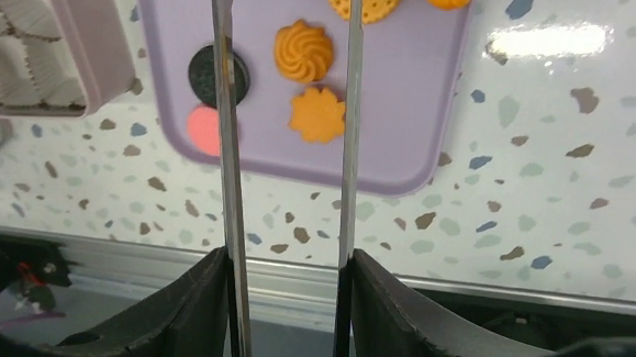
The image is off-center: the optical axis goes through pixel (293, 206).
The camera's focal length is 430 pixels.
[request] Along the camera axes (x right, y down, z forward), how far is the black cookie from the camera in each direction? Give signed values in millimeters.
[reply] -65, -97, 316
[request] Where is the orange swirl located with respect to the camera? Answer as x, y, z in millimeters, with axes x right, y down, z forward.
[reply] 6, -102, 283
